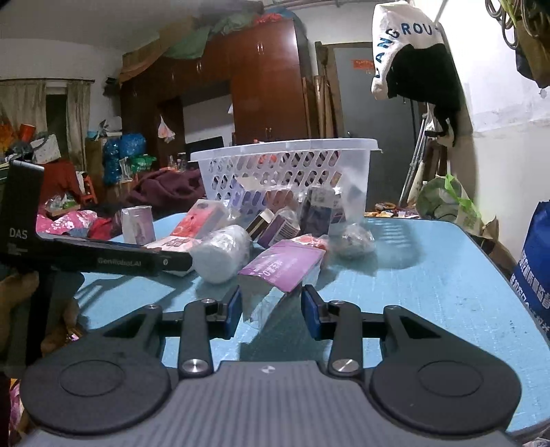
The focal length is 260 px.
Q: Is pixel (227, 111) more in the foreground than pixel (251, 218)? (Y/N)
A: N
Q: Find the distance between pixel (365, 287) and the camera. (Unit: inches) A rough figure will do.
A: 8 inches or so.
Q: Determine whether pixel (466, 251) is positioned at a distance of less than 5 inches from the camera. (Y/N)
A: N
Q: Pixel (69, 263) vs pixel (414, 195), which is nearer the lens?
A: That's pixel (69, 263).
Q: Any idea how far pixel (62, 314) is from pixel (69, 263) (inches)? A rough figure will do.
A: Looks like 2 inches.
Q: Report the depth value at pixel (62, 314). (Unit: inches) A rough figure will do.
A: It's about 6 inches away.
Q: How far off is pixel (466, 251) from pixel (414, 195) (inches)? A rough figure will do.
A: Estimated: 62 inches.
